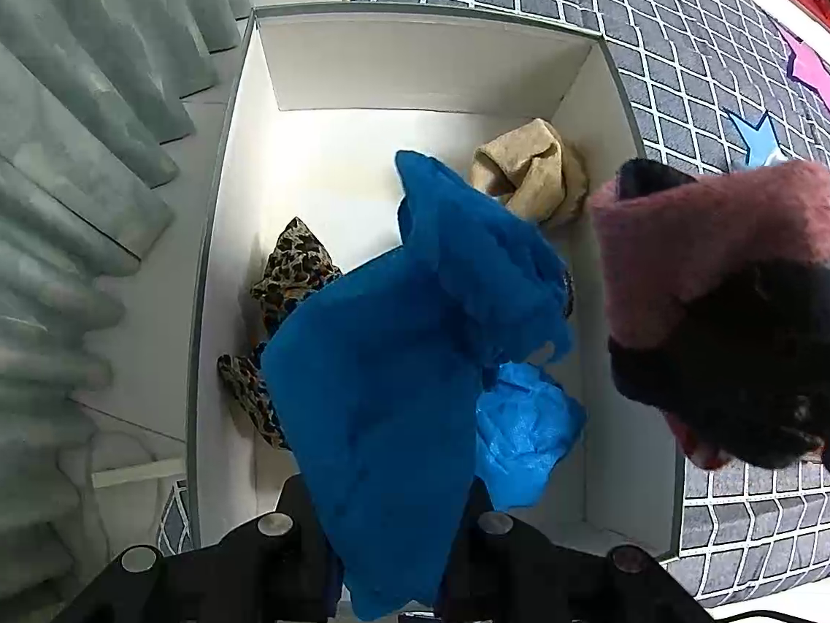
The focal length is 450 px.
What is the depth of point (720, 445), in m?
0.074
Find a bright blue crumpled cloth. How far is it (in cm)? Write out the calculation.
Position in the image: (393, 353)
Opposite edges: (281, 326), (476, 432)
Apparent span = sqrt((476 - 281)**2 + (432 - 326)**2) = 222 px
True span ~ 4.1 cm
Depth = focal length * true span / apparent span = 450 * 4.1 / 222 = 8.3 cm
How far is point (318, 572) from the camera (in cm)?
6.9
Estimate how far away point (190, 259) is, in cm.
85.8
